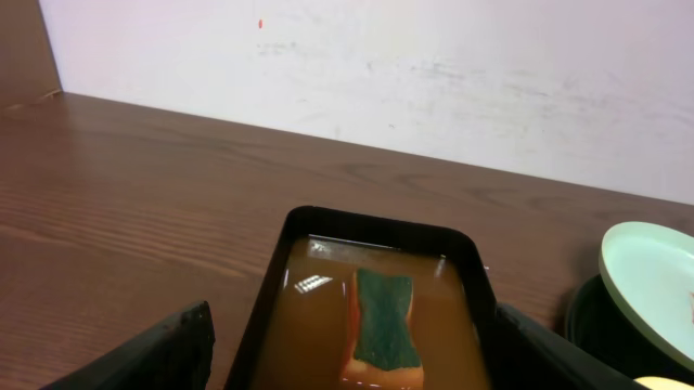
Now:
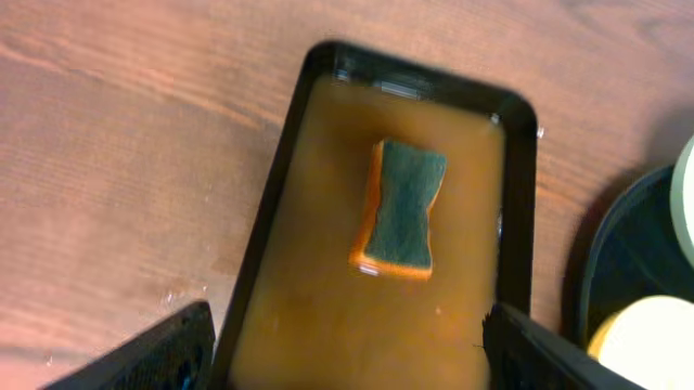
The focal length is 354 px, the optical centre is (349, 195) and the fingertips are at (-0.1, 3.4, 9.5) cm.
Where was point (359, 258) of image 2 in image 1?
[349, 366]
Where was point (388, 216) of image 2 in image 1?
[370, 326]
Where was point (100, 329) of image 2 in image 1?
out of view
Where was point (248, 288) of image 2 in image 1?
out of view
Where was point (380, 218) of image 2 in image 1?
[363, 328]
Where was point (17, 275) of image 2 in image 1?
out of view
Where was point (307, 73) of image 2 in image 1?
[287, 232]
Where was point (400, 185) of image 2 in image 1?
[376, 301]
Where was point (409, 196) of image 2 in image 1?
[386, 308]
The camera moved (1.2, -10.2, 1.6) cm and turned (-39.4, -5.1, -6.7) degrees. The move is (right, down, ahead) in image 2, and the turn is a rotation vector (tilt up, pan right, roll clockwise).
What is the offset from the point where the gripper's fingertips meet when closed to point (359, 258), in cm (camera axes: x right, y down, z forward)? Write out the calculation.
Same point in image 1: (349, 366)
Lens distortion: small
Corrected for the turn = (349, 366) rotated by (39.4, 5.1, 6.7) degrees = (376, 111)
Shift in y = 111 - 258 = -147 px
Pixels from centre = 111 - 195 = -84 px
Depth = (focal length · move down - pixels from centre · move ahead) / shift = (354 · (-10.2) - (-84) · 1.6) / (-147) = (-3610.8 - (-134.4)) / (-147) = -3476.4 / (-147) = 23.6 cm
Right of the camera = (x - centre x) · depth / focal length = (359 - 349) · 23.6 / 354 = 0.7 cm
Down from the camera = (y - centre y) · depth / focal length = (258 - 195) · 23.6 / 354 = 4.2 cm
Offset = (right, down, depth) - fingertips = (0.7, 4.2, 23.6) - (-0.1, 3.4, 9.5) = (0.8, 0.8, 14.1) cm
Between the fingers? no
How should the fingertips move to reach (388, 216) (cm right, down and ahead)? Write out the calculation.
Same point in image 1: (370, 326)
Lens distortion: small
Corrected for the turn = (370, 326) rotated by (39.4, 5.1, 6.7) degrees = (402, 77)
Shift in y = 77 - 216 = -139 px
Pixels from centre = 77 - 195 = -118 px
Depth = (focal length · move down - pixels from centre · move ahead) / shift = (354 · (-10.2) - (-118) · 1.6) / (-139) = (-3610.8 - (-188.8)) / (-139) = -3422 / (-139) = 24.6 cm
Right of the camera = (x - centre x) · depth / focal length = (388 - 349) · 24.6 / 354 = 2.7 cm
Down from the camera = (y - centre y) · depth / focal length = (216 - 195) · 24.6 / 354 = 1.5 cm
Offset = (right, down, depth) - fingertips = (2.7, 1.5, 24.6) - (-0.1, 3.4, 9.5) = (2.8, -1.9, 15.1) cm
Between the fingers? no
